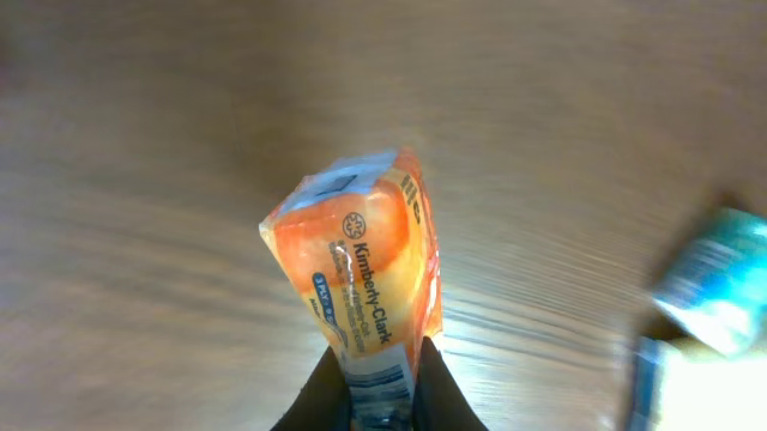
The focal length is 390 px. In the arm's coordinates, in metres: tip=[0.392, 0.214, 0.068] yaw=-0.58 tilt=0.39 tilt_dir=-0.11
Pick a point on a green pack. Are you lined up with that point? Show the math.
Green pack: at (718, 281)
Spot straight below the gripper: (319, 254)
Error right in the picture ~ 0.235 m
Error up in the picture ~ -0.039 m
Picture right, in the arm's axes = (cos(yaw), sin(yaw)) = (cos(-0.58), sin(-0.58)) = (0.836, -0.548)
Picture up, in the arm's axes = (-sin(yaw), cos(yaw)) = (0.548, 0.836)
Move = error right * picture right + error up * picture up = 0.235 * (0.836, -0.548) + (-0.039) * (0.548, 0.836) = (0.175, -0.161) m
New position = tip + move = (0.392, 0.214) + (0.175, -0.161) = (0.567, 0.053) m
Distance to move = sqrt(0.175**2 + (-0.161)**2) = 0.238 m
Lined up (within 0.02 m)? 0.238 >= 0.02, so no
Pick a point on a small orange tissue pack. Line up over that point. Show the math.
Small orange tissue pack: at (361, 256)
Spot straight below the gripper: (319, 254)
Error right in the picture ~ -0.012 m (as if seen from straight overhead; perspective puts the point's pixel right of the landing spot)
Error up in the picture ~ 0.037 m
Picture right, in the arm's axes = (cos(yaw), sin(yaw)) = (cos(-0.58), sin(-0.58)) = (0.836, -0.548)
Picture up, in the arm's axes = (-sin(yaw), cos(yaw)) = (0.548, 0.836)
Move = error right * picture right + error up * picture up = -0.012 * (0.836, -0.548) + 0.037 * (0.548, 0.836) = (0.010, 0.038) m
New position = tip + move = (0.392, 0.214) + (0.010, 0.038) = (0.402, 0.252) m
Distance to move = sqrt(0.010**2 + 0.038**2) = 0.039 m
Lined up already (within 0.02 m)? 0.039 >= 0.02, so no
